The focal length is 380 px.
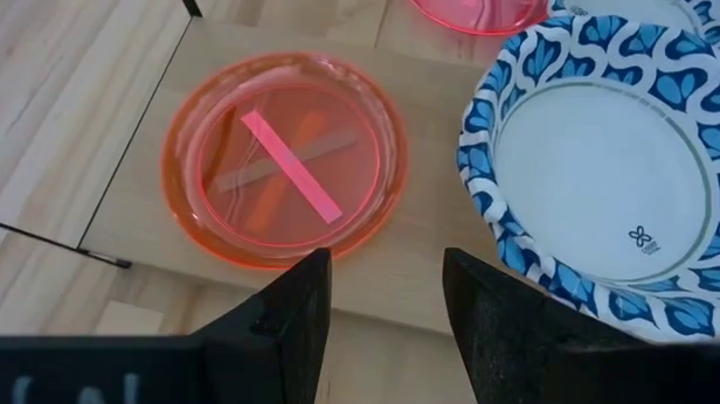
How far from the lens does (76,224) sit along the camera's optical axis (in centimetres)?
27.6

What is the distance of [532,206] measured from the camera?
0.217m

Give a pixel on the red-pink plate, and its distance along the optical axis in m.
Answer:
[284, 159], 0.251 m

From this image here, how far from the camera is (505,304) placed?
0.072 meters

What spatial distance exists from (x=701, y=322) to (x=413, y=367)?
15.4 centimetres

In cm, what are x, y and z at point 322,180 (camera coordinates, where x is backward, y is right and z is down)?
(-24.7, -2.5, -1.4)

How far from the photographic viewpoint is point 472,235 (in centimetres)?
24.0

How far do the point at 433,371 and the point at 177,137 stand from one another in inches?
8.96

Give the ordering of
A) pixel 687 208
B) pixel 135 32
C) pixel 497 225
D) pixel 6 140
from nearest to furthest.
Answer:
1. pixel 497 225
2. pixel 687 208
3. pixel 6 140
4. pixel 135 32

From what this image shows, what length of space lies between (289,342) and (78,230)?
28.8 centimetres

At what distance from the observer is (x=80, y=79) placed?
324 millimetres

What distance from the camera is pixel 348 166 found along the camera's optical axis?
0.824 ft

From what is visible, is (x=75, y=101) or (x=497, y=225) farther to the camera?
(x=75, y=101)

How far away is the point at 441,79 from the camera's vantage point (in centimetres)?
28.4

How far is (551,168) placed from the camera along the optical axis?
0.232 metres

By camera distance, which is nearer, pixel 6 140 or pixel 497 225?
pixel 497 225

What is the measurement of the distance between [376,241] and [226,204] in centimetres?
9.8

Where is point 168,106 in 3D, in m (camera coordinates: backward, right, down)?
(-0.263, -0.134, -0.067)
